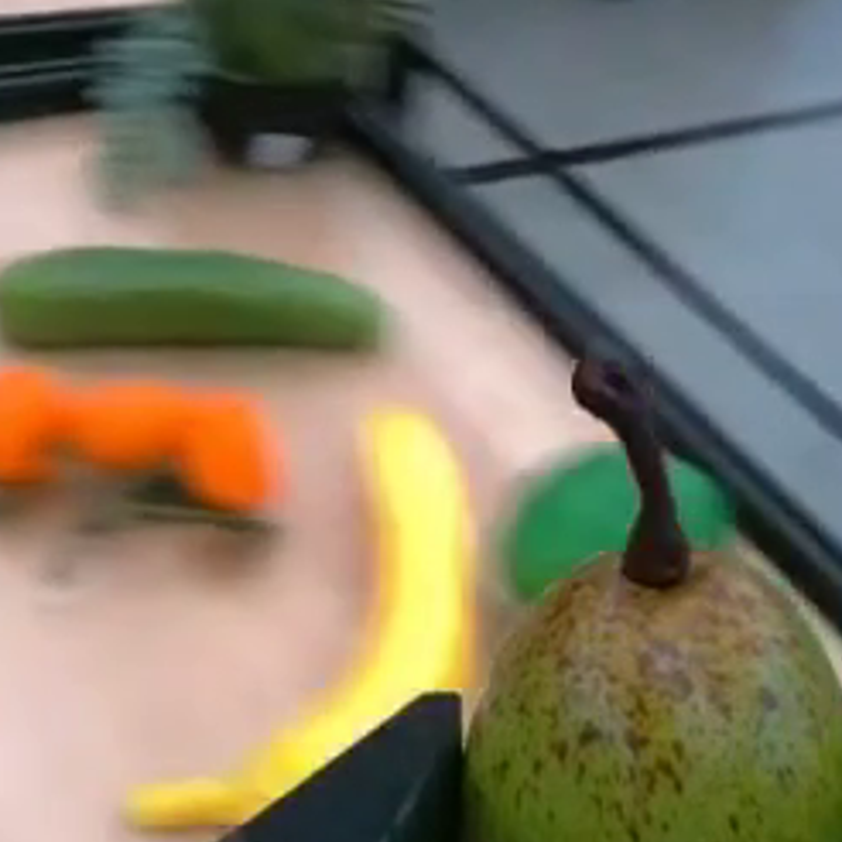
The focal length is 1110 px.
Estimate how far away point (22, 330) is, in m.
0.441
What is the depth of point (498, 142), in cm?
233.7
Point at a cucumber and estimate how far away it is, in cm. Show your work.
Location: (83, 296)
Endpoints: (184, 251), (184, 343)
Size in pixels = 343 - 251 = 92 px
Real size ~ 3.8 cm
Depth = focal length * real size / size in pixels = 1110 * 3.8 / 92 = 45.8 cm
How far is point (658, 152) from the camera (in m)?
2.446
